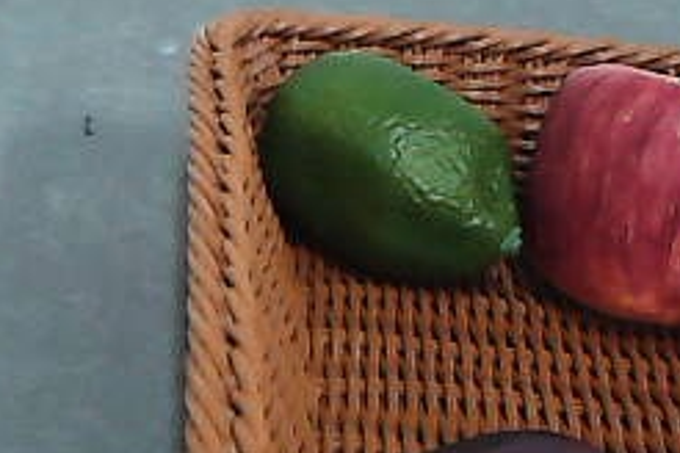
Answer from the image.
> Suppose the image were accidentally flipped horizontally. Would the lime then show up to the right or left of the red apple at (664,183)?
right
> Suppose the arm on whichever side of the frame is closer handles the red apple. Is that the right-side arm?
yes
